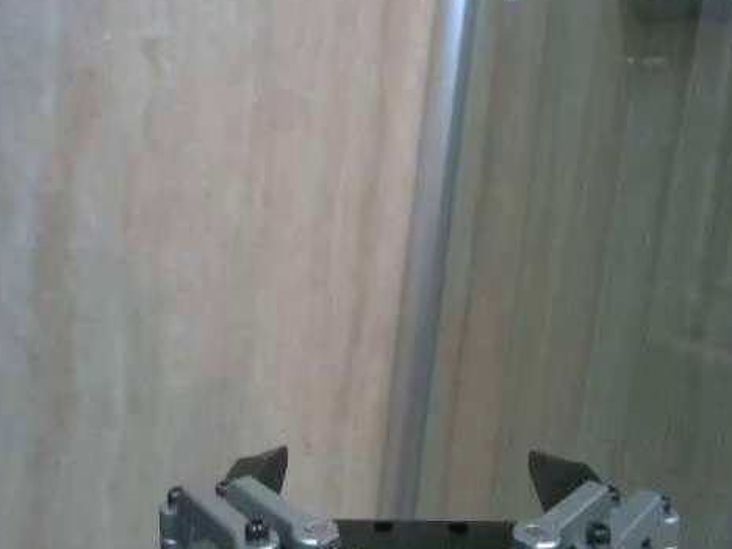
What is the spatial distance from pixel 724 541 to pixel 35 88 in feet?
2.055

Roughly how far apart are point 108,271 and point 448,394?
15.96 inches

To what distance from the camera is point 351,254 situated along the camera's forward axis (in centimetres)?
57.9

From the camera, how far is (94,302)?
1.278 ft

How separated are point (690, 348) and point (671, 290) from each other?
4.5 centimetres

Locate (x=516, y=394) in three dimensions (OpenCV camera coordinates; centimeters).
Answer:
(17.8, 10.6, 58.6)

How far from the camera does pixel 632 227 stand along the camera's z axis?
515mm

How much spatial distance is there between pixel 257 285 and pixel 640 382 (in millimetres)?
390

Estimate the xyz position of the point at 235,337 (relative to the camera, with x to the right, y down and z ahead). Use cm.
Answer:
(-12.1, 4.5, 48.2)

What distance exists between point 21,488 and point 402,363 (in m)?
0.410

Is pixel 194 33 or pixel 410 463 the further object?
pixel 410 463

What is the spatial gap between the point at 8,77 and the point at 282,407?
31.5cm

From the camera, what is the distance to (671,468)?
48.4 centimetres

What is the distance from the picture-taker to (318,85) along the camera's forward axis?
516 mm

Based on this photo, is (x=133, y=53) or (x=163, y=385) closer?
(x=133, y=53)

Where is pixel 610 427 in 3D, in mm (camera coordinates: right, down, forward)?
(258, 121, 521)

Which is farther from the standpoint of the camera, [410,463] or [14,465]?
[410,463]

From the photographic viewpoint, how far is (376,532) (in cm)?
13.6

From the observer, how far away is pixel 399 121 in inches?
24.12

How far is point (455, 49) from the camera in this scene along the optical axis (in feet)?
2.064

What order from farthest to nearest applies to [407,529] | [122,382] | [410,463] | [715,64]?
[410,463] > [715,64] > [122,382] > [407,529]

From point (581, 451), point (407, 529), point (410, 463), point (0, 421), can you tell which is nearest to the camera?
point (407, 529)

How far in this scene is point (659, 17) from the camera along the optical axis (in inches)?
19.92
